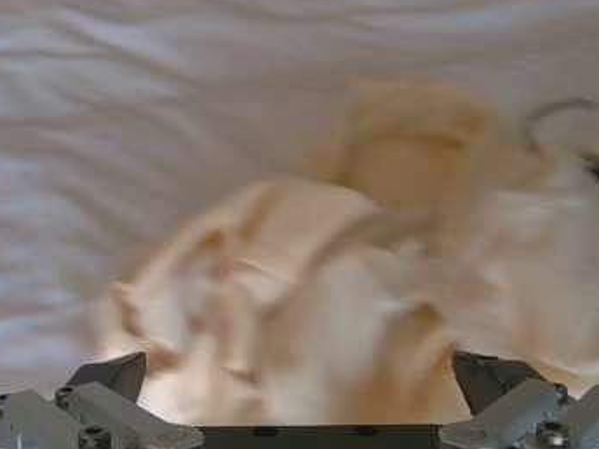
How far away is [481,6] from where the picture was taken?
70.3 centimetres

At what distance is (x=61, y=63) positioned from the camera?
0.573 meters

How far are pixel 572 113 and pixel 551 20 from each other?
0.181m

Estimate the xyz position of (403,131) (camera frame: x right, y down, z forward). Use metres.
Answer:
(0.071, -0.064, 0.476)

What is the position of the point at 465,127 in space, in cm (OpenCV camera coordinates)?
(11.0, -6.5, 46.2)

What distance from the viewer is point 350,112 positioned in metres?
0.483

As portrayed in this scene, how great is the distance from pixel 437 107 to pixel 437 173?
2.55 inches

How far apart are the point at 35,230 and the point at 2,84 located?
0.659ft

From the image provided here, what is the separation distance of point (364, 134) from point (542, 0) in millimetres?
357

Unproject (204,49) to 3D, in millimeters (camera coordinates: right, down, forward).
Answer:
(-85, -156, 605)

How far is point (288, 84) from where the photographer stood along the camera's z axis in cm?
57.0

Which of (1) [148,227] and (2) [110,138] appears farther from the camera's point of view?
(2) [110,138]

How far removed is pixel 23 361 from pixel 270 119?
27.1 cm

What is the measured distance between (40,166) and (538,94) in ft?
1.278

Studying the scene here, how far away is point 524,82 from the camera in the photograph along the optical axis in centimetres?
57.8

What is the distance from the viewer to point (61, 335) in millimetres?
342

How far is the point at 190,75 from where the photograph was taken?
0.571m

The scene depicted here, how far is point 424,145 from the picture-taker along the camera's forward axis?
1.531 feet

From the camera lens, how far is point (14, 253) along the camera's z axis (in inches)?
15.21
